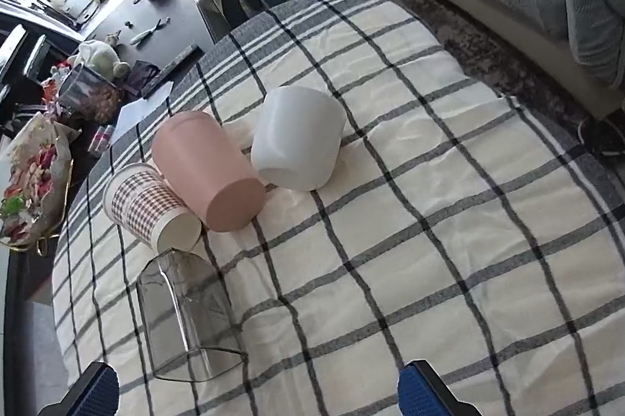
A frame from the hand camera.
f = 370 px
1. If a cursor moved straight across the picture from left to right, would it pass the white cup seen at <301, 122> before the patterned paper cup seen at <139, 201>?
No
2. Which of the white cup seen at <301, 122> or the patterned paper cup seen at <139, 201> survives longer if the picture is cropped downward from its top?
The patterned paper cup
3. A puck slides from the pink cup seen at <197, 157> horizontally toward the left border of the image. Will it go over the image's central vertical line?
No
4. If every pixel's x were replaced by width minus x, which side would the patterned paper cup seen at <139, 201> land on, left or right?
Right
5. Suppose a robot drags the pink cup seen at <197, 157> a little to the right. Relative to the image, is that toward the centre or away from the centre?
Toward the centre
